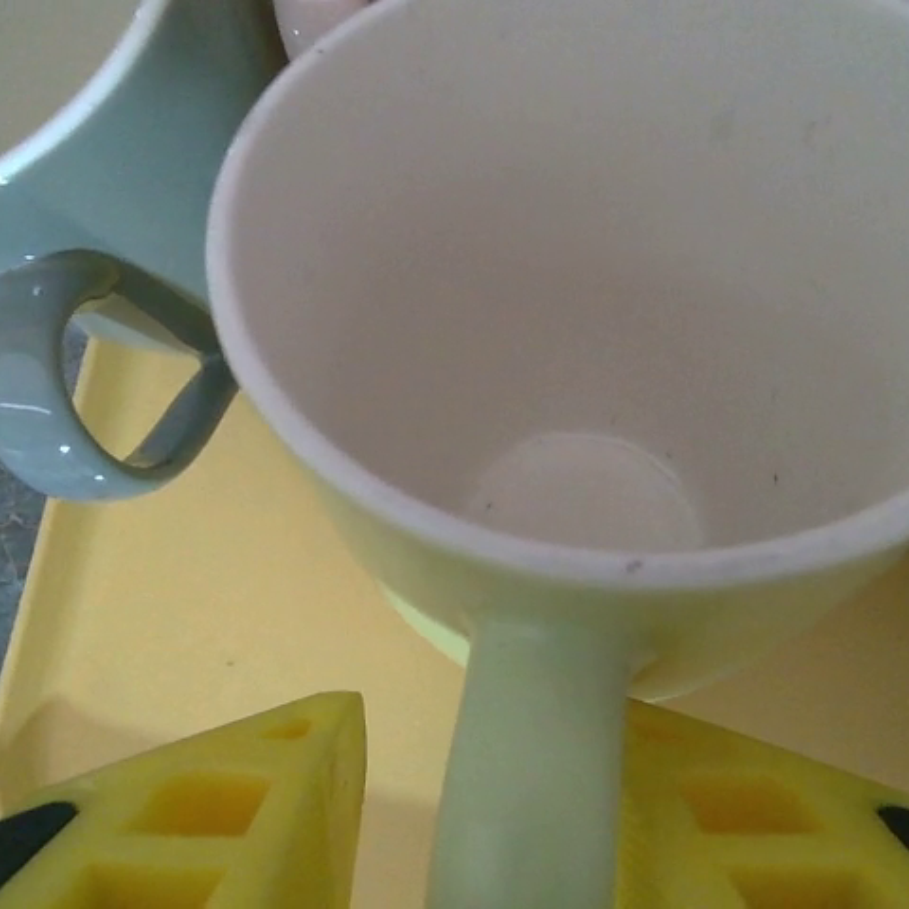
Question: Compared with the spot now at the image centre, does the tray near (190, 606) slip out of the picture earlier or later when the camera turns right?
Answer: earlier

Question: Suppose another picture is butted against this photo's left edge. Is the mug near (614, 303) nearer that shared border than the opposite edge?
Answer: no

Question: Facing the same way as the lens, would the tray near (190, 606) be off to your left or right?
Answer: left

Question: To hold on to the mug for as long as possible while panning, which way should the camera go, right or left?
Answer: right

